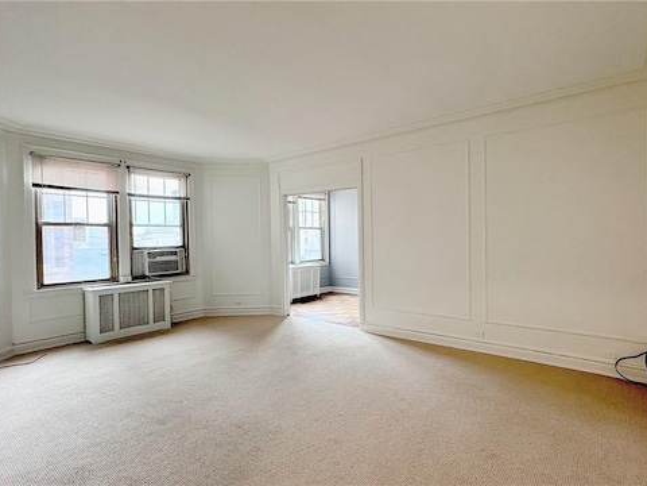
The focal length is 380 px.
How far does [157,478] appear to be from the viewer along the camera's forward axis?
214cm

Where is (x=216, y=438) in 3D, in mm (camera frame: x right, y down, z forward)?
(-676, 1251, 2524)

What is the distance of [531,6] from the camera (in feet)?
6.89

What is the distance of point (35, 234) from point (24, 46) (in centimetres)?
283

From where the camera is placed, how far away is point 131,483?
211cm

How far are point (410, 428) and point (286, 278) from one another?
4.01 meters

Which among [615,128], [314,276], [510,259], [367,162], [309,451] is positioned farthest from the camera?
[314,276]

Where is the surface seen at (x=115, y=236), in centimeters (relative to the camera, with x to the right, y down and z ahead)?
(-285, -8, 557)

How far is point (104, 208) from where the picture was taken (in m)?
5.49

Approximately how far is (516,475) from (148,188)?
5747mm

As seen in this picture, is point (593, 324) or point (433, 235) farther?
point (433, 235)

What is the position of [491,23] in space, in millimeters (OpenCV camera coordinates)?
(1048, -1362, 2287)

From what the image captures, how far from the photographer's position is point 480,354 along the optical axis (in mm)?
3902

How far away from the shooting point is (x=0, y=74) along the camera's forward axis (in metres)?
3.24

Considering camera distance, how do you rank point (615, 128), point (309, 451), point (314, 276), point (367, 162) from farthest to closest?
1. point (314, 276)
2. point (367, 162)
3. point (615, 128)
4. point (309, 451)

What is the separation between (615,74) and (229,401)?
4095mm

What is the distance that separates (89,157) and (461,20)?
493 centimetres

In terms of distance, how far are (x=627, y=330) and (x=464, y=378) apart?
146 cm

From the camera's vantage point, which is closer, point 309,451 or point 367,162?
point 309,451

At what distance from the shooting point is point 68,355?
4.54 m

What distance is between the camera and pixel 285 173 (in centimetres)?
611

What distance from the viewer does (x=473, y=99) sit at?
356 cm

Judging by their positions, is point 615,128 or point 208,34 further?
point 615,128
